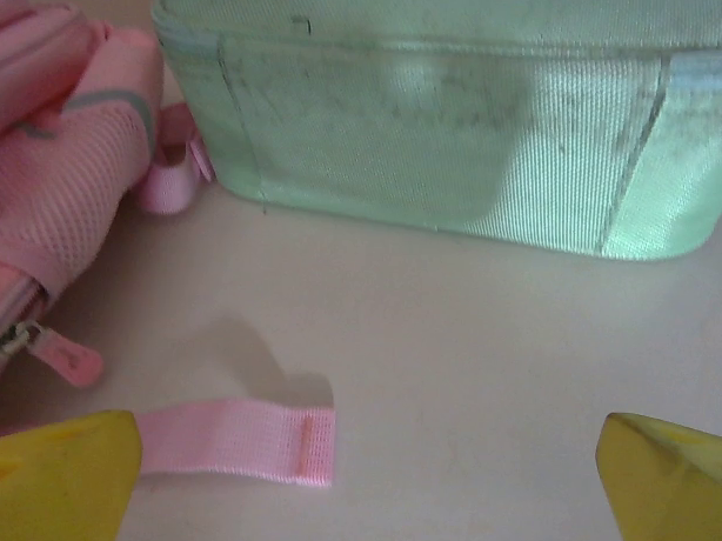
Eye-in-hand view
<question>Judge whether point (x=153, y=198) lies more than 50 cm away from the camera.</question>
<answer>Nope</answer>
<question>From where this photo was taken, how far away is point (x=314, y=381), in centimetres? Round it. Answer in a sentence.</question>
<answer>The camera sees point (x=314, y=381) at a depth of 18 cm.</answer>
<question>In this photo, does point (x=314, y=405) lie less than 10 cm from the point the shot was taken from?</question>
<answer>Nope</answer>
